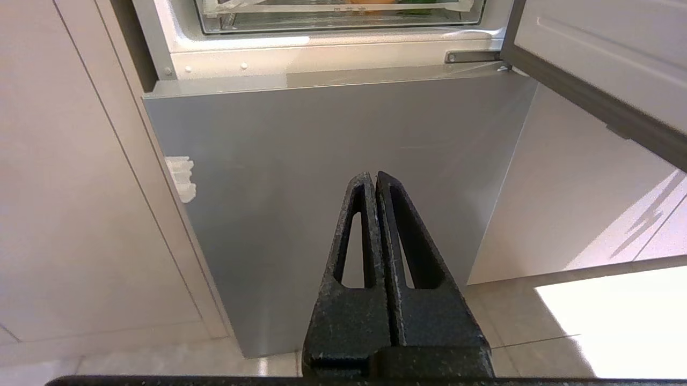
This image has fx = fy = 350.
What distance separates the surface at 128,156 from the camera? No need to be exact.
Approx. 0.63 meters.
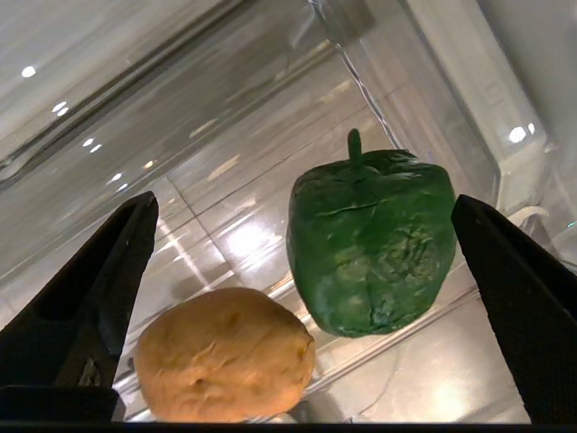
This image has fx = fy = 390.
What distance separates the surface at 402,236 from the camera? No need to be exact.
Approx. 0.15 meters.
